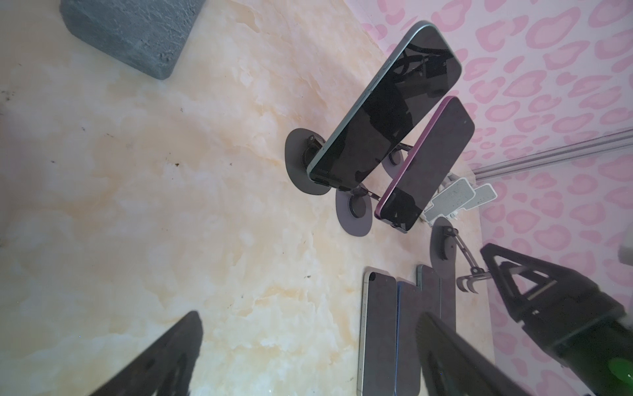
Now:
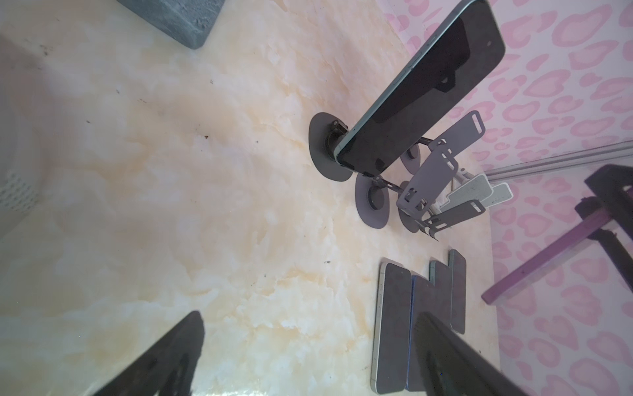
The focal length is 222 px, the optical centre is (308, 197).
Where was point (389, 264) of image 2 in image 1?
[372, 273]
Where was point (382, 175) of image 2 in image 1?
[363, 184]
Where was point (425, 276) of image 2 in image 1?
[412, 281]
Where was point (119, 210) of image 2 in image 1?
[87, 246]
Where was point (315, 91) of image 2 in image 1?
[290, 108]
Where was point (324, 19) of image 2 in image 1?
[298, 36]
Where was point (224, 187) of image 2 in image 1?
[196, 212]
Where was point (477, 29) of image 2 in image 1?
[430, 52]
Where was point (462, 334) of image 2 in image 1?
[458, 333]
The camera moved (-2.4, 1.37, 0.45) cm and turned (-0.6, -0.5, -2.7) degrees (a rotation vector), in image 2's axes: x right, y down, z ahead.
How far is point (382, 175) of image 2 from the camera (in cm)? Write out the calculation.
In image 1: (363, 184)
Lens distortion: small
With the camera's turn undone = (363, 184) rotated by (0.6, 0.5, 2.7) degrees = (366, 184)
Shift in x = 366 - 382 = -16 px
Pixels from centre = 366 - 308 = 58 px
Depth = (focal length * move right - pixels from centre * move ahead) / shift = (222 * (-2.4) - 58 * 0.45) / (-16) = (-532.8 - 26.1) / (-16) = -558.9 / (-16) = 34.9 cm
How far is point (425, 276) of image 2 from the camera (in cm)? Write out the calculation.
In image 1: (412, 281)
Lens distortion: small
With the camera's turn undone = (412, 281) rotated by (0.6, 0.5, 2.7) degrees = (410, 284)
Shift in x = 410 - 425 = -15 px
Pixels from centre = 410 - 308 = 102 px
Depth = (focal length * move right - pixels from centre * move ahead) / shift = (222 * (-2.4) - 102 * 0.45) / (-15) = (-532.8 - 45.9) / (-15) = -578.7 / (-15) = 38.6 cm
